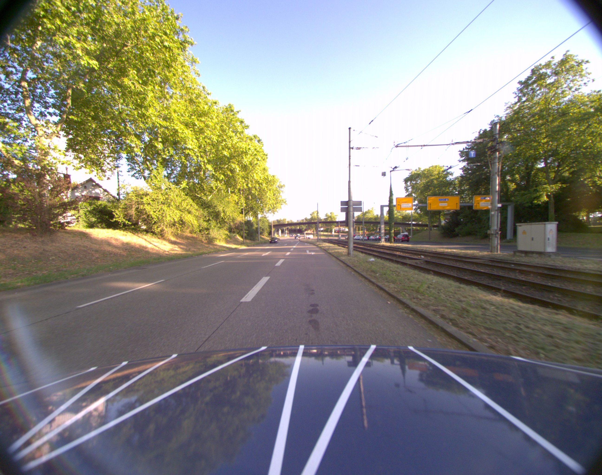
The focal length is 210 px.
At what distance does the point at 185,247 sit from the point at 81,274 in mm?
12470

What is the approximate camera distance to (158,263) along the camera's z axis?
13.3m

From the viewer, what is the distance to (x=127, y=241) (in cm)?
1726

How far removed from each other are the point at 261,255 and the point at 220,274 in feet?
29.9

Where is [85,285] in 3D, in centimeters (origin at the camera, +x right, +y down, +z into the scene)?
(-828, 175, 808)

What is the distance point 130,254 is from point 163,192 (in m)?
7.60

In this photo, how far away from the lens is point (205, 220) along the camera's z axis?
1178 inches

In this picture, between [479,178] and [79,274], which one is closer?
[79,274]

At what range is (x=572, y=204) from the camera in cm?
2874

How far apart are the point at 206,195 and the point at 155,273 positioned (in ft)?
78.0

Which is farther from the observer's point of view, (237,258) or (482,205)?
(482,205)

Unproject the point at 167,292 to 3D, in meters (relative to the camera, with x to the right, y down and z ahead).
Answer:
(-4.29, 1.67, 6.75)

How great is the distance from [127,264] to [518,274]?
18.9m

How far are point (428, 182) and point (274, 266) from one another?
5222cm

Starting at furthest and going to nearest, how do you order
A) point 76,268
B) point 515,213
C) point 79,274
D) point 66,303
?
point 515,213, point 76,268, point 79,274, point 66,303

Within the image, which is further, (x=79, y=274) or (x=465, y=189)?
(x=465, y=189)

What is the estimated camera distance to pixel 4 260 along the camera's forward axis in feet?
30.6

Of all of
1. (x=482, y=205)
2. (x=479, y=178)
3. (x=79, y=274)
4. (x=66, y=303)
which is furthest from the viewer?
(x=479, y=178)

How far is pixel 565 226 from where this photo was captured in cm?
2927

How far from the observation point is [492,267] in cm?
932

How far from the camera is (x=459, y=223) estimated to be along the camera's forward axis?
44966 millimetres

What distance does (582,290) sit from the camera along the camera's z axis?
19.8ft

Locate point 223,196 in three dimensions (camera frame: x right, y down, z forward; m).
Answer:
(-12.26, -6.66, 32.74)
